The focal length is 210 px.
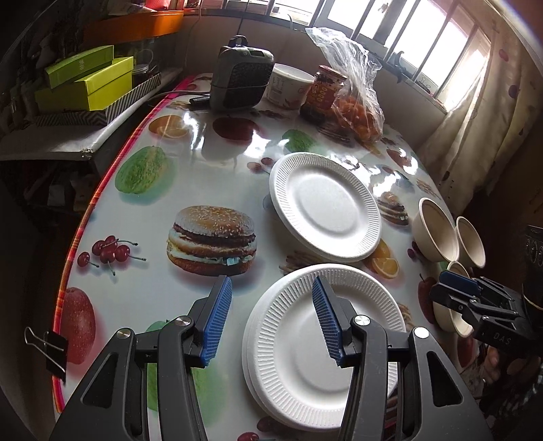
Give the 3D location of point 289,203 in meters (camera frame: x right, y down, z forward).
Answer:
(0.023, -0.029, 0.248)

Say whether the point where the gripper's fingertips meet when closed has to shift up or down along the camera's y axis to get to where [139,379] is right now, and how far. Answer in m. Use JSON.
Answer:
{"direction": "down", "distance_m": 0.023}

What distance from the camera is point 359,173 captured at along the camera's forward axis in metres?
0.359

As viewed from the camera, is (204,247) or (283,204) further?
(283,204)

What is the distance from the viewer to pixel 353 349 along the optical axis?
64 mm

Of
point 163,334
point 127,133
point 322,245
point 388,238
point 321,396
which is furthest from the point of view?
point 127,133

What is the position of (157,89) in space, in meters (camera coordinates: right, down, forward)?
(-0.293, -0.362, 0.397)

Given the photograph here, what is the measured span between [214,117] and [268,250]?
0.273m

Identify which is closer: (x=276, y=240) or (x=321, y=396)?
(x=321, y=396)

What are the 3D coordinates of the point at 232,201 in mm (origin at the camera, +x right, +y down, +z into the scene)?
(-44, -31, 245)

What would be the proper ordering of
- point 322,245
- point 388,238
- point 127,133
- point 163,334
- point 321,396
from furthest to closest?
point 127,133
point 388,238
point 322,245
point 321,396
point 163,334

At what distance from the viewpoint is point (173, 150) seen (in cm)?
26.4

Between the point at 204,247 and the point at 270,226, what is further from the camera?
the point at 270,226

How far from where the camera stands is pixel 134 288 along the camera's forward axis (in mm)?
161

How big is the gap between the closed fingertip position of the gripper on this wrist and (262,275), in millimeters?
78

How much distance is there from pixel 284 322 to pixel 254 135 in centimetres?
29.1

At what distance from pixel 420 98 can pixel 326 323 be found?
893mm

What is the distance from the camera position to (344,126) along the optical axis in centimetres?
43.3

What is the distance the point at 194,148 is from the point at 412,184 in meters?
0.487

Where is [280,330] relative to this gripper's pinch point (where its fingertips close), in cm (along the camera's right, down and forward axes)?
(0.9, 6.0, 4.7)

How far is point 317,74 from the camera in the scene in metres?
0.341

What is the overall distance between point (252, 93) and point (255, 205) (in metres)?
0.244

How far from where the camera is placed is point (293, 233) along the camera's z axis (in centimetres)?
22.3

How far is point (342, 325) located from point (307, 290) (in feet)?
0.417

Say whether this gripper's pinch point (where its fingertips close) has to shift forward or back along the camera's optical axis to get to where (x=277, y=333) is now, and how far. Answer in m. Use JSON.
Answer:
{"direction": "forward", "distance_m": 0.044}

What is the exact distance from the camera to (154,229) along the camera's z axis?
0.198m

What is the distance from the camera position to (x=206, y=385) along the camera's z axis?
136 millimetres
